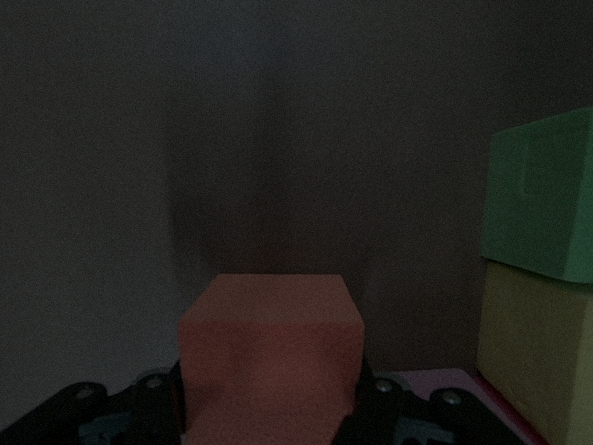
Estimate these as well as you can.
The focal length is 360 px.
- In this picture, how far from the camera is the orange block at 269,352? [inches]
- 4.5 inches, roughly.
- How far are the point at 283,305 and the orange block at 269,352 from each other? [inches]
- Approximately 0.7 inches.
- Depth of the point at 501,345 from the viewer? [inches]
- Its depth is about 6.5 inches.
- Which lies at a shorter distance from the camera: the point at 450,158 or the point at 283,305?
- It looks like the point at 283,305 is nearer.
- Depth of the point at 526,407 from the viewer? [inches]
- 5.8 inches, roughly.
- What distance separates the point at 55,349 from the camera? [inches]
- Approximately 6.9 inches.
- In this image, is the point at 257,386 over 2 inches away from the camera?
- Yes
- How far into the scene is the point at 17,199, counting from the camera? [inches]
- Around 6.5 inches.
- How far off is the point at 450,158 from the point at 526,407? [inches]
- About 4.4 inches apart.
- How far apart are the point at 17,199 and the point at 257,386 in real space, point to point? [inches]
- It's about 5.6 inches.
